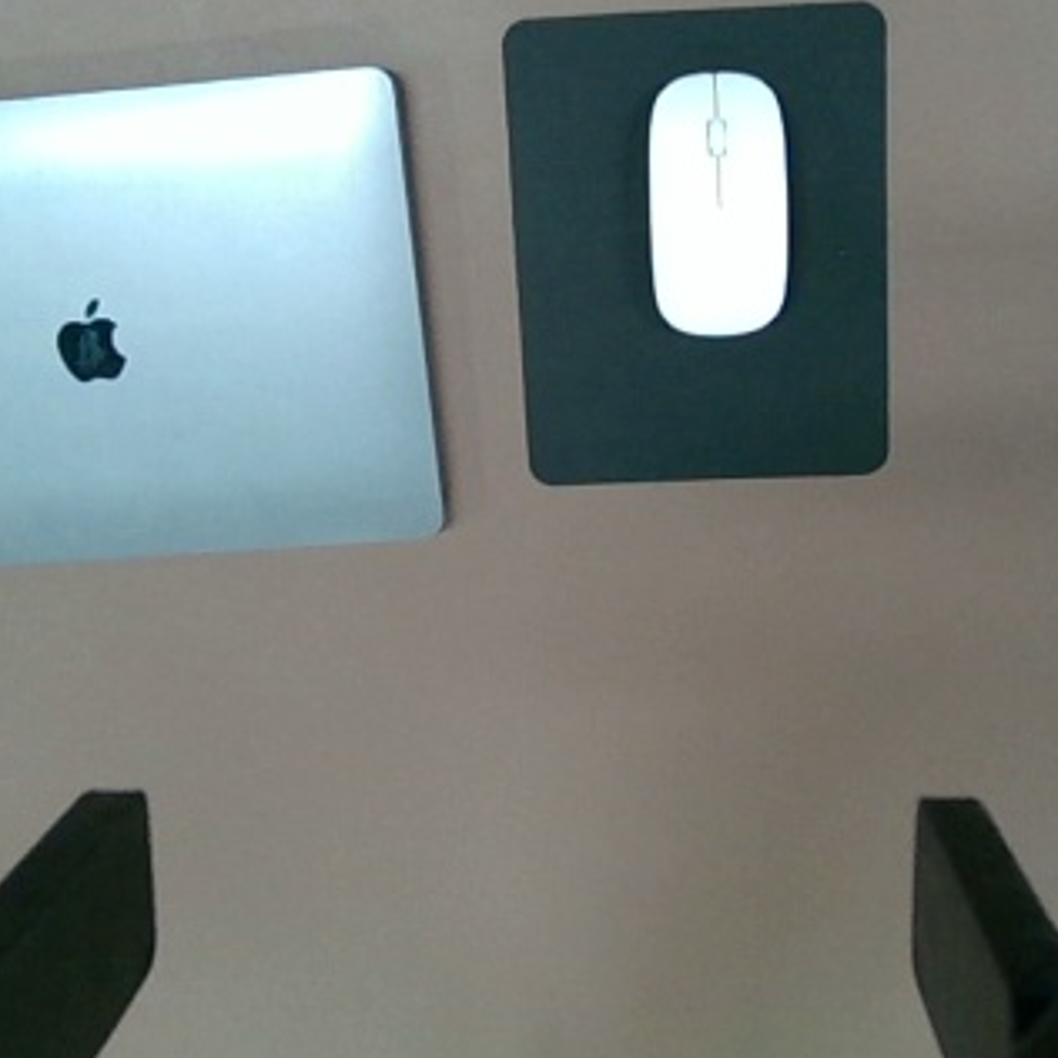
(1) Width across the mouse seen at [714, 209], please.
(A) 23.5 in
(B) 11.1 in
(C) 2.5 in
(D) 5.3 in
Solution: C
